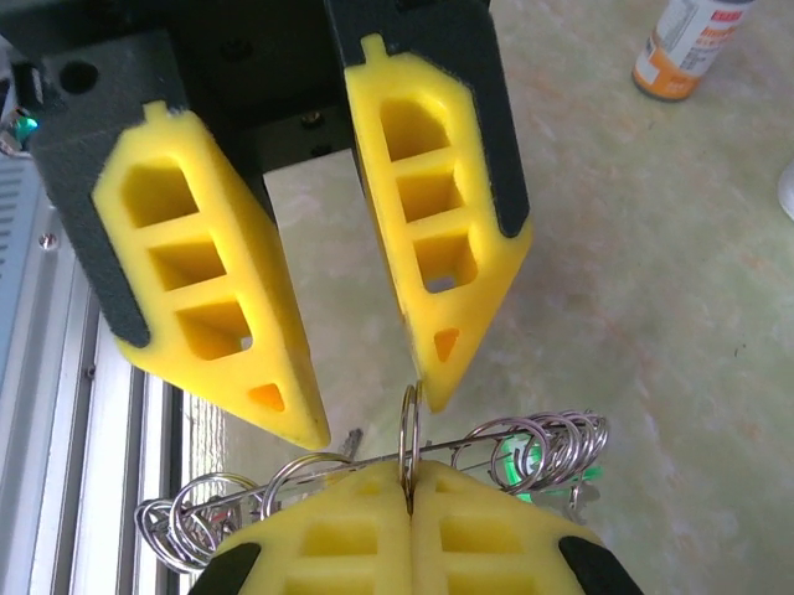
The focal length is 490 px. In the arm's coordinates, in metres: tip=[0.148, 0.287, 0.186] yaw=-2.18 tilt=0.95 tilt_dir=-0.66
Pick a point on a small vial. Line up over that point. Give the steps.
Small vial: at (692, 30)
Going straight down, the gripper lands at: (388, 540)
Error right in the image: about 0.220 m
Error up in the image: about 0.322 m
Image right, in the arm's axes = (cos(yaw), sin(yaw)) = (cos(-2.18), sin(-2.18)) = (-0.572, -0.820)
Image up, in the arm's axes = (-sin(yaw), cos(yaw)) = (0.820, -0.572)
Move = error right * image right + error up * image up = 0.220 * (-0.572, -0.820) + 0.322 * (0.820, -0.572) = (0.138, -0.365) m
Target = tip + move = (0.148, 0.287) + (0.138, -0.365) = (0.286, -0.078) m
Distance to move = sqrt(0.138^2 + (-0.365)^2) = 0.390 m
Already lined up (within 0.02 m)? 0.390 >= 0.02, so no
